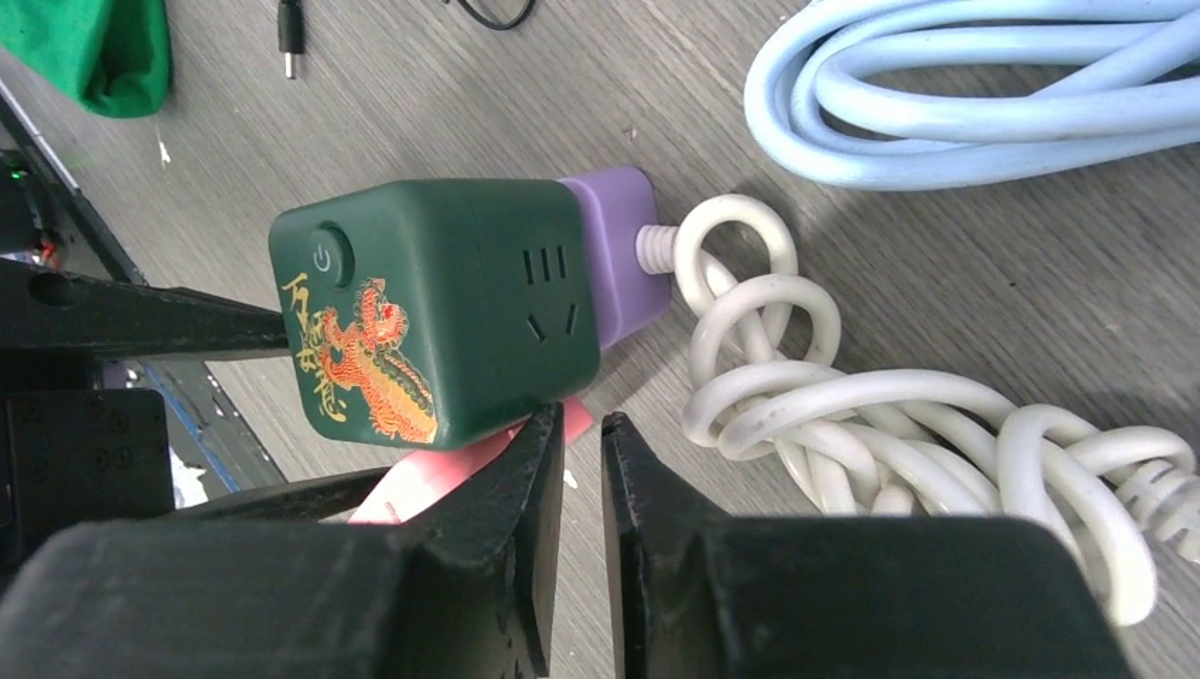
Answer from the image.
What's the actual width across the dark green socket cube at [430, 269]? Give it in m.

0.073 m.

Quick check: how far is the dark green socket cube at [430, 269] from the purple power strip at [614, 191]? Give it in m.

0.067 m.

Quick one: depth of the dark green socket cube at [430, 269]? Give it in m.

0.116 m.

